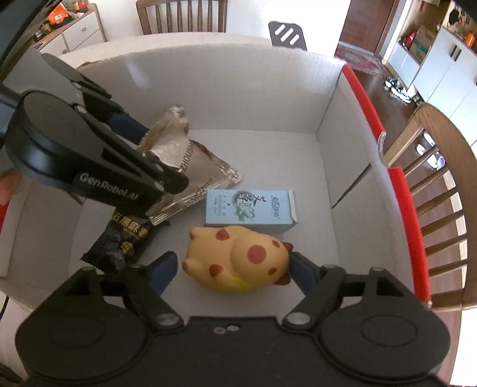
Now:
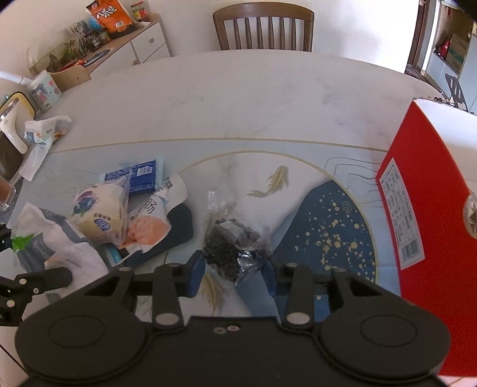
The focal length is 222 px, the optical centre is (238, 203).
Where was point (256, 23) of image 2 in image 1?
[176, 7]
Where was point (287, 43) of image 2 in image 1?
[204, 24]
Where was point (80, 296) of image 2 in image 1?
on the gripper
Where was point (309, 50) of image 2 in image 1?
[223, 31]
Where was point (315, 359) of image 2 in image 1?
on the gripper
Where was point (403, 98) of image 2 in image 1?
hidden
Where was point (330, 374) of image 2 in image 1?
on the gripper
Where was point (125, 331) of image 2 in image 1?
on the gripper
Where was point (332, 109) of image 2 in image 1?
hidden
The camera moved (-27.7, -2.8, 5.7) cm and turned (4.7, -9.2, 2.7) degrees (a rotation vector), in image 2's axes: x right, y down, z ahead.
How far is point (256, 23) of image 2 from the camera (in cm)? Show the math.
Match in image 1: (176, 7)
Lens distortion: too large to triangulate
Depth ≈ 72.3 cm
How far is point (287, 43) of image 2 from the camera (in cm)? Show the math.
Match in image 1: (204, 24)
Lens distortion: too large to triangulate
Depth ≈ 77.7 cm
